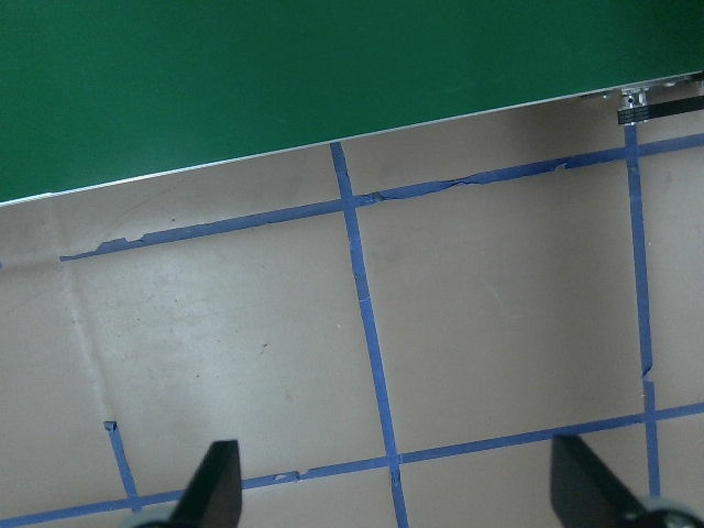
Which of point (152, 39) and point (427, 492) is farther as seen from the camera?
point (427, 492)

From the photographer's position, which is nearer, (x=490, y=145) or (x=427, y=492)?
(x=490, y=145)

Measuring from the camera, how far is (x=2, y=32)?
1.080 ft

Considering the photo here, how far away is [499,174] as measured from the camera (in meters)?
0.427

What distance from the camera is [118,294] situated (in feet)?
1.456

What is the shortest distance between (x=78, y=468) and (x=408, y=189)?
39.9 centimetres

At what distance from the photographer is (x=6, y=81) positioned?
33.4 centimetres

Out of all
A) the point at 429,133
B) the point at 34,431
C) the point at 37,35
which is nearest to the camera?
the point at 37,35

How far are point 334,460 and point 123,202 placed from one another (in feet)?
0.976

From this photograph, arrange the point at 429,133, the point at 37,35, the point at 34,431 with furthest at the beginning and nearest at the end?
1. the point at 34,431
2. the point at 429,133
3. the point at 37,35

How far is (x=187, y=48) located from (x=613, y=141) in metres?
0.339

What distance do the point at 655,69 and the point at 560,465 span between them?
313 millimetres

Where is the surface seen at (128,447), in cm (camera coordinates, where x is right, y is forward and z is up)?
(-21.2, 47.1, -17.1)

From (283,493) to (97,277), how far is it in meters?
0.261

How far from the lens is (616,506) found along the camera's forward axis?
10.9 cm

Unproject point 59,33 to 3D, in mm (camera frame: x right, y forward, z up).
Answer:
(-194, 330, 150)

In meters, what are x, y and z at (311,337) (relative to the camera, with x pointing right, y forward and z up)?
(-0.040, 0.452, -0.066)

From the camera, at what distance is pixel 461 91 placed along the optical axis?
0.342 meters

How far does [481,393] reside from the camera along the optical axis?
46.3 centimetres

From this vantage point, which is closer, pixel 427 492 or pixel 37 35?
pixel 37 35

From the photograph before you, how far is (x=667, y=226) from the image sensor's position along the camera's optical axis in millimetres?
436

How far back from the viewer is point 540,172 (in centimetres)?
42.7

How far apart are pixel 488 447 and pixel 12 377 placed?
44.0 centimetres
